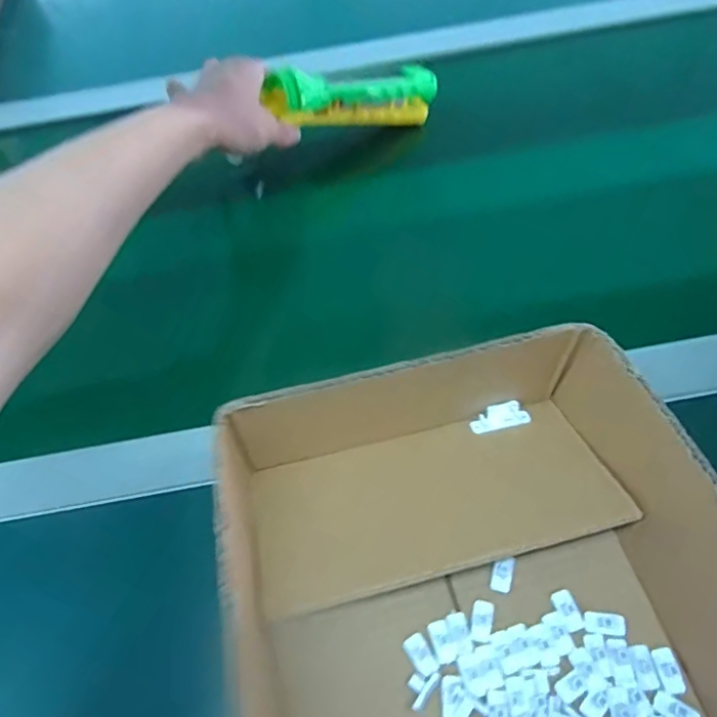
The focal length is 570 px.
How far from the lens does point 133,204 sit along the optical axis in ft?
1.089

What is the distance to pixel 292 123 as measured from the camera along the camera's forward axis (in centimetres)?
50.7

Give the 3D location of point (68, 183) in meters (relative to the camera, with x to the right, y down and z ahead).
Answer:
(-0.147, -0.088, 0.289)

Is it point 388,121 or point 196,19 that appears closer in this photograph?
point 388,121

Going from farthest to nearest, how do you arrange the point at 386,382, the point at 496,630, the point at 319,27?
the point at 319,27 → the point at 386,382 → the point at 496,630

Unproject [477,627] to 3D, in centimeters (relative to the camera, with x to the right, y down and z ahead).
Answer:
(6.4, 14.3, 30.4)

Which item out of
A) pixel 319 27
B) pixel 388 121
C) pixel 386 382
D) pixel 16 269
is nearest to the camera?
pixel 16 269

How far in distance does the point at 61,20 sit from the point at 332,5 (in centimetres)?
43.8

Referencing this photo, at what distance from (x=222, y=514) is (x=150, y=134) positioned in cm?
21.9

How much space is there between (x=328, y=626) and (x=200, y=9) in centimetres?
96.9

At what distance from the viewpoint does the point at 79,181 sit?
0.965 feet

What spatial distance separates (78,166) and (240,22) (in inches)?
29.85

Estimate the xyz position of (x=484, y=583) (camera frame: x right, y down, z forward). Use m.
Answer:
(0.070, 0.124, 0.315)

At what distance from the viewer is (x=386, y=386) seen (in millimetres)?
344

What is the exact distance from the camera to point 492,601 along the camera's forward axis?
1.015ft

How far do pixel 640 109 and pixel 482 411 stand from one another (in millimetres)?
424

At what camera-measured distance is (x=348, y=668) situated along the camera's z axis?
0.969 feet

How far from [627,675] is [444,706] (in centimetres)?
9.3

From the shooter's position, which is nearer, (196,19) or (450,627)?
(450,627)

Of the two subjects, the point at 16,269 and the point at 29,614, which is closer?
the point at 16,269

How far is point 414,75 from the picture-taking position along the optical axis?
0.550 meters

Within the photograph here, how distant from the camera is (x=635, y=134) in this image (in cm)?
55.2

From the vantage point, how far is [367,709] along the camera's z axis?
290 mm
